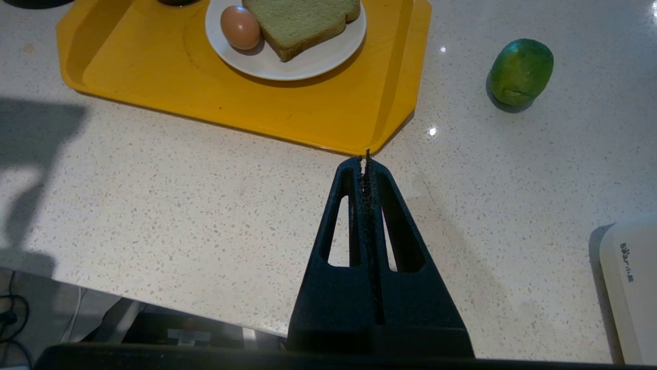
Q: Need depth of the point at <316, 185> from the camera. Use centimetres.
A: ~34.9 centimetres
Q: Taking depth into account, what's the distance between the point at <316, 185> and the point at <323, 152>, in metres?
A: ~0.040 metres
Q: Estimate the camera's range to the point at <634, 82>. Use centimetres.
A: ~42.0 centimetres
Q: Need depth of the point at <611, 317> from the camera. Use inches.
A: ~12.2 inches
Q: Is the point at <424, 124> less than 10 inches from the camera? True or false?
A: false
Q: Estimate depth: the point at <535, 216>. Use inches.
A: ~13.6 inches
